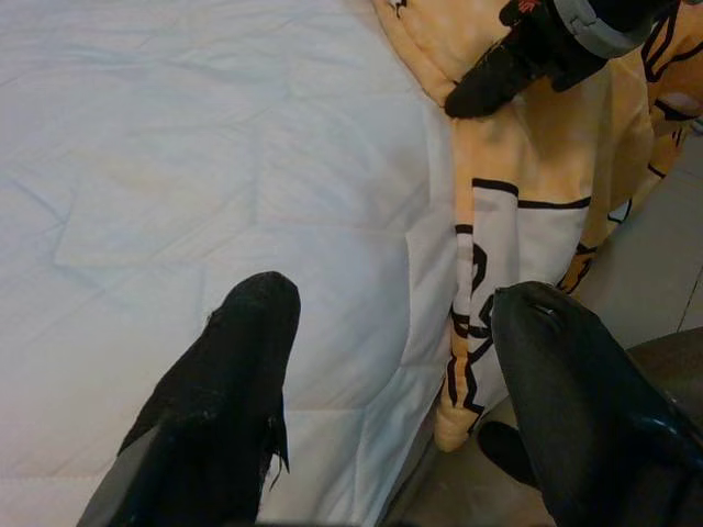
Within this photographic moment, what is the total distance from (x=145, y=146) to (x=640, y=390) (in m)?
0.322

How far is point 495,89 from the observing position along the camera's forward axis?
10.70 inches

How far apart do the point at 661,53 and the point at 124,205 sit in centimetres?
46.3

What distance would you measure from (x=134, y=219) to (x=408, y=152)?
0.595ft

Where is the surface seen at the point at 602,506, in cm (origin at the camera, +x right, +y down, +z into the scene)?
(3.6, 3.4, 6.4)

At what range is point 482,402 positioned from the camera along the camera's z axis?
12.79 inches

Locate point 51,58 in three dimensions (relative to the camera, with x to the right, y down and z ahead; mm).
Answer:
(-254, -175, 373)

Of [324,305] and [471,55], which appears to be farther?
[471,55]

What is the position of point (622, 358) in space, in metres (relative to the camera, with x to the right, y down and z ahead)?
(0.042, 0.014, 0.070)

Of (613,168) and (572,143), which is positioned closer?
(572,143)

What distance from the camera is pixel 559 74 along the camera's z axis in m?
0.247

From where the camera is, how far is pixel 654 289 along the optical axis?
88.5 cm

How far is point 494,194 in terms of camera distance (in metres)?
0.290

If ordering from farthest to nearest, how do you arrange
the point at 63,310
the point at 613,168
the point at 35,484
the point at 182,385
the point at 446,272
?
the point at 613,168 → the point at 446,272 → the point at 63,310 → the point at 35,484 → the point at 182,385

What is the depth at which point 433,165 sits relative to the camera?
0.990ft

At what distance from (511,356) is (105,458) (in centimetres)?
20.3

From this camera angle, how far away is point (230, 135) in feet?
1.002

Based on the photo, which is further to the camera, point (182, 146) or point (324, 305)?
point (182, 146)

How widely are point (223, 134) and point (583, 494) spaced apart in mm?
298

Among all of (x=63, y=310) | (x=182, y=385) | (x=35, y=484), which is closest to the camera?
(x=182, y=385)

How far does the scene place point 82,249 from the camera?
268mm

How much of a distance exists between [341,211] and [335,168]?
3.2cm

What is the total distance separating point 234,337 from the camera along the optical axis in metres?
0.074
